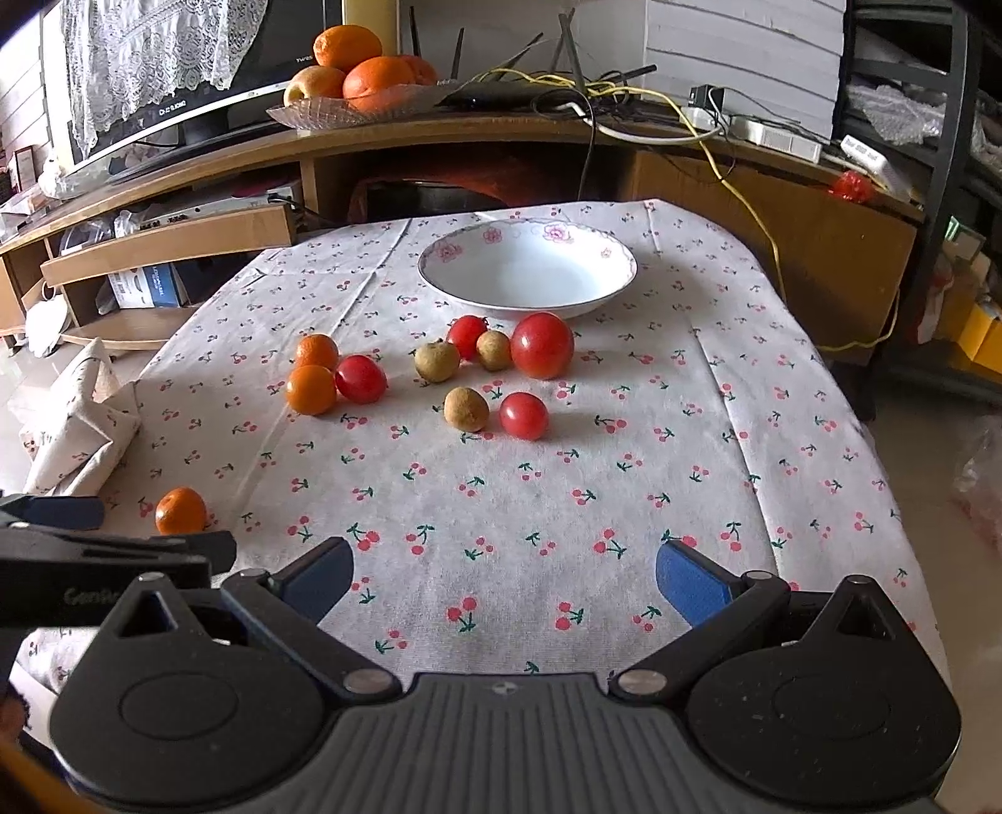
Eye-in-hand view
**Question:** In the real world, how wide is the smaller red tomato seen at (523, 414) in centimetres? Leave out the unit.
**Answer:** 2.9

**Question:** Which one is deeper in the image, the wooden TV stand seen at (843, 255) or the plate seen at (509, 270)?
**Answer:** wooden TV stand

